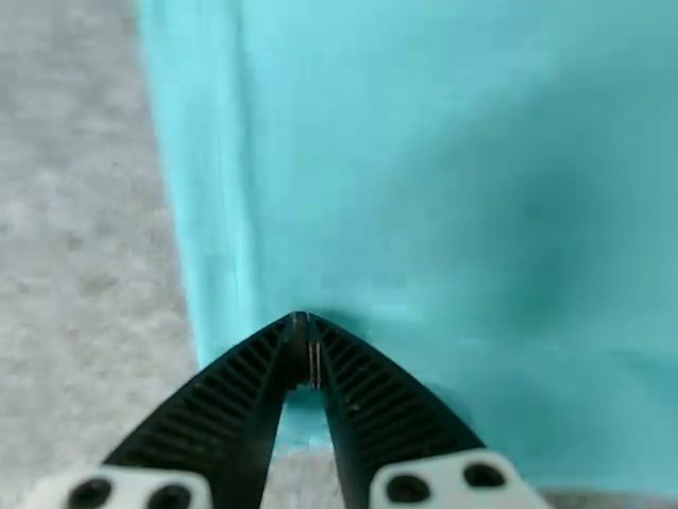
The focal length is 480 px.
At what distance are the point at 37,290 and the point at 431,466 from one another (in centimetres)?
11.5

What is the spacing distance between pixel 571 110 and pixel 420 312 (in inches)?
2.41

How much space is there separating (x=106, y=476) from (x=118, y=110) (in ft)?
0.252

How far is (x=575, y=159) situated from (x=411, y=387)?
2.60 inches

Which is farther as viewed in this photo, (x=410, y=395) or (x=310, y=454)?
(x=310, y=454)

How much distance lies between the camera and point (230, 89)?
108mm

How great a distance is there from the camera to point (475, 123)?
112 millimetres

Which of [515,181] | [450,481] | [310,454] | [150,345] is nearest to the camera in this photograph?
[450,481]

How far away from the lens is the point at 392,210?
121 millimetres

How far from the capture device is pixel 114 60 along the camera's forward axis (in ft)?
0.345

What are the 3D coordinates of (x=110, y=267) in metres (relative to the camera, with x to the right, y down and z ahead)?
(-0.058, 0.005, 0.131)

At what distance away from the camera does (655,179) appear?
0.377 feet

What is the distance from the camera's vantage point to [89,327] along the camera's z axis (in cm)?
14.1

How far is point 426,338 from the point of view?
0.444ft

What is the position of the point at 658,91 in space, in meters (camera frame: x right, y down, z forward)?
(0.074, -0.035, 0.107)

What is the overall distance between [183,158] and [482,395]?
105 mm

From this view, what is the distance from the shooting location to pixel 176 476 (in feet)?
0.242

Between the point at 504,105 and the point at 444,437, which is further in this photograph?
the point at 504,105

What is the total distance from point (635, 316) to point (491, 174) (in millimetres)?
56

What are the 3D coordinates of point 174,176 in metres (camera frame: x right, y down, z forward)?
(-0.037, -0.018, 0.118)

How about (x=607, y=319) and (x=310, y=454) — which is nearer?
(x=607, y=319)

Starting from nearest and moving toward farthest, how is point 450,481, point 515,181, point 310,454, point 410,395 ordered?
point 450,481 < point 410,395 < point 515,181 < point 310,454

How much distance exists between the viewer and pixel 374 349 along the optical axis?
109mm
